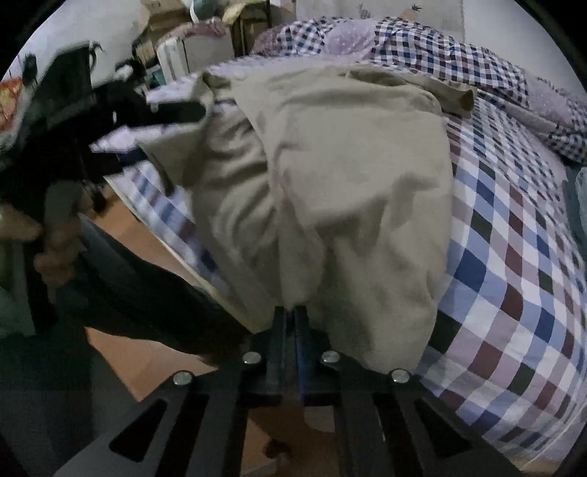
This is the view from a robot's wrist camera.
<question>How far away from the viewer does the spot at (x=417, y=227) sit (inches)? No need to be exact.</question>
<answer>5 inches.</answer>
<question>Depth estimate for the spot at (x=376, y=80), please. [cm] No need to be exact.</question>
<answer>25 centimetres.</answer>
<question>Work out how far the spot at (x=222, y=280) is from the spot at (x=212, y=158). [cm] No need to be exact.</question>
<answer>13 centimetres.</answer>
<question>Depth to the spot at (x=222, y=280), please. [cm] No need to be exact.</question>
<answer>20 centimetres.</answer>
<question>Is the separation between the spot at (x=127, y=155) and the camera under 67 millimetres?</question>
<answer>No.</answer>
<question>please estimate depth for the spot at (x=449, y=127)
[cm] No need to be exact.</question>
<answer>25 centimetres.</answer>
